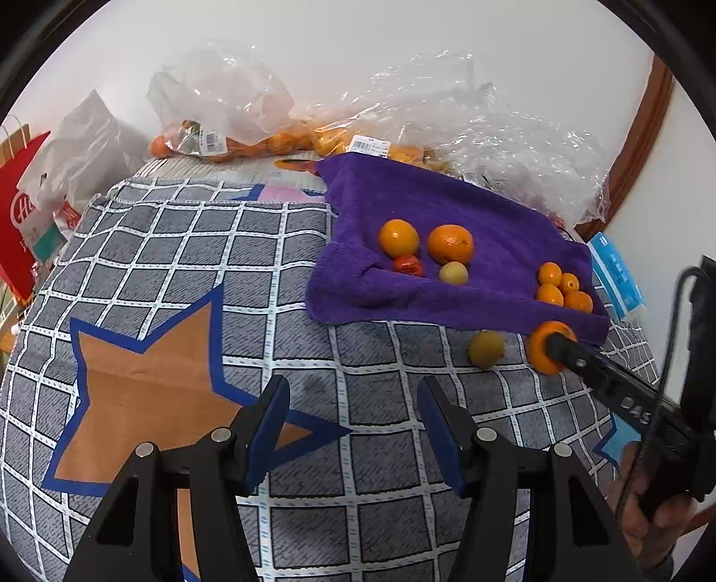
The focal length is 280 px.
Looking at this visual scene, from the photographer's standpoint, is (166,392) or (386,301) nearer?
(166,392)

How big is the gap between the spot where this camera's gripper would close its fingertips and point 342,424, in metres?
0.026

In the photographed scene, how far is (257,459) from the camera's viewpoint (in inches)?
2.74

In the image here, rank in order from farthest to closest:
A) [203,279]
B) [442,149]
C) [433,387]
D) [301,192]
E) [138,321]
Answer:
[442,149], [301,192], [203,279], [138,321], [433,387]

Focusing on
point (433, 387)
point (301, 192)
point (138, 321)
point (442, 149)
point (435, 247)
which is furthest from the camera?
point (442, 149)

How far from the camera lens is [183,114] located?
172 mm

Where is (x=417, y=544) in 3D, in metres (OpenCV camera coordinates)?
(0.033, 0.119, 0.100)

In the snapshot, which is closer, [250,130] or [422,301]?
[422,301]

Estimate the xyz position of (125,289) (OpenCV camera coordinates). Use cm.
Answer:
(-16.8, -1.6, 15.1)

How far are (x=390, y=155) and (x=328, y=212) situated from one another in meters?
0.160

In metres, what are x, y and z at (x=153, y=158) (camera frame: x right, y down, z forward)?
(-0.284, -0.216, 0.267)

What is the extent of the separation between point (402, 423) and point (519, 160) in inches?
15.46

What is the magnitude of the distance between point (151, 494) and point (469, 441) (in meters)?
0.092

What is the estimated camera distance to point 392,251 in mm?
210

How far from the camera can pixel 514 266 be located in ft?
0.910

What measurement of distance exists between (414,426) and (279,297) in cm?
11.7

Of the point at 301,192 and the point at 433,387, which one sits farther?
the point at 301,192

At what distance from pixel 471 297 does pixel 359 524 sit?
0.157m

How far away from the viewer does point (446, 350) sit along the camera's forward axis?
18.8 cm

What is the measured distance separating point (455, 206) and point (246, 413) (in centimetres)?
33.7

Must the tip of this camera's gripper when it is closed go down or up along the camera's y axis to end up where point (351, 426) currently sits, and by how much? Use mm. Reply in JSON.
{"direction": "down", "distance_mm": 26}

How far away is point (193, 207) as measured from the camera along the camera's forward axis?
0.218 meters

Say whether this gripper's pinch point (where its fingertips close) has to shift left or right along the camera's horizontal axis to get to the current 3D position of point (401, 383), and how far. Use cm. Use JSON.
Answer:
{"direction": "right", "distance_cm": 2.9}

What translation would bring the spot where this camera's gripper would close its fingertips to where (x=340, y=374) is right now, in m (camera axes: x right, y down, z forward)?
(-0.007, 0.001, 0.023)

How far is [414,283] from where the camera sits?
0.168 m

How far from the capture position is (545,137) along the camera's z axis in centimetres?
25.4

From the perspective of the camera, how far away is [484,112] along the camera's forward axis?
30.7 cm
